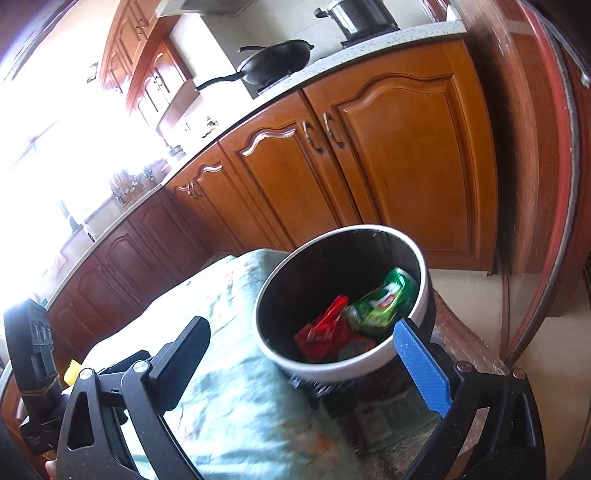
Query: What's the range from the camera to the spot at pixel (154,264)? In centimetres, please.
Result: About 136.2cm
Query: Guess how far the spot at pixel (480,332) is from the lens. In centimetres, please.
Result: About 48.4cm
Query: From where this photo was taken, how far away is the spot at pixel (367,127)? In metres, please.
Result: About 0.496m
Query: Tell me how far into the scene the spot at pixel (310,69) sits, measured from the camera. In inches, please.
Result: About 16.5in
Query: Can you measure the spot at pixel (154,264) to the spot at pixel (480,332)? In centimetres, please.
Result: About 179.2cm
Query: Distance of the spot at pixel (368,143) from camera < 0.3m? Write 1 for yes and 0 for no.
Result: 0
